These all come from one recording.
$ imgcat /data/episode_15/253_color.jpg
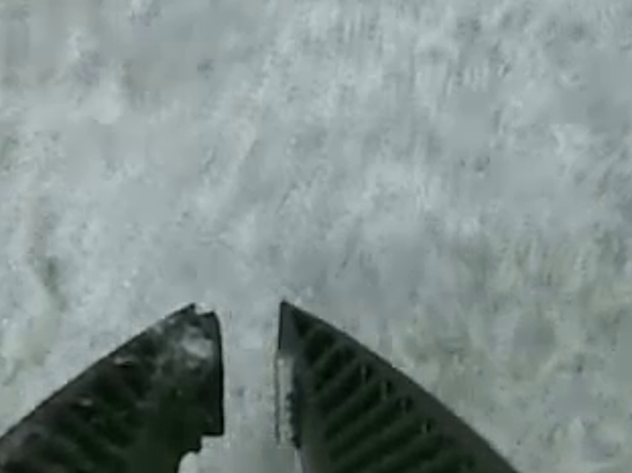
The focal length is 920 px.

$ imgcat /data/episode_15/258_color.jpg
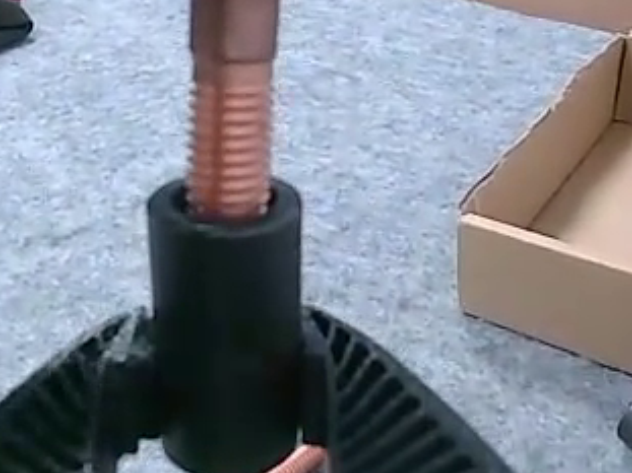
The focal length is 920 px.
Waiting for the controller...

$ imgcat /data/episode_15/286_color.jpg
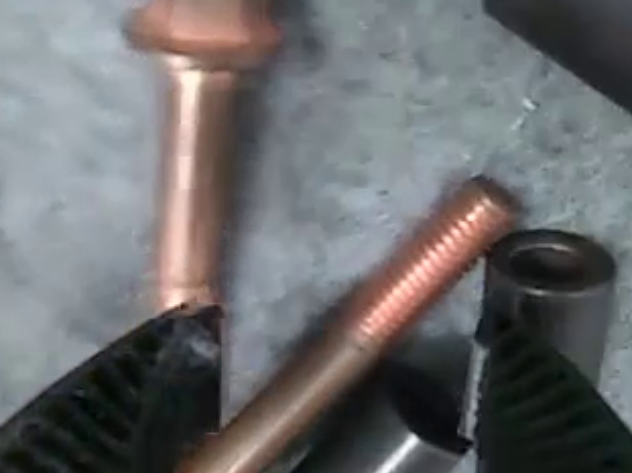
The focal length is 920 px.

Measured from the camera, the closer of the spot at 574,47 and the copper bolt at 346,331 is the spot at 574,47.
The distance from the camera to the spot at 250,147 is 135 millimeters.
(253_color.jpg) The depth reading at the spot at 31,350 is 147 millimeters.
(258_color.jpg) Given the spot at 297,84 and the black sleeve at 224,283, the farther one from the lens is the spot at 297,84.
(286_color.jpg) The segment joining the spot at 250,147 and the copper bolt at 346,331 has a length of 32 millimeters.
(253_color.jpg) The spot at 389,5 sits 160 millimeters from the camera.
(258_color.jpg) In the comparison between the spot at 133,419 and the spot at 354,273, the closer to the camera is the spot at 133,419.
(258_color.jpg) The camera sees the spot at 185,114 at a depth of 447 millimeters.
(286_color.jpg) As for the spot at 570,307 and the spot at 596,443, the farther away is the spot at 570,307.
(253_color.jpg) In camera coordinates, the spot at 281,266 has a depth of 155 millimeters.
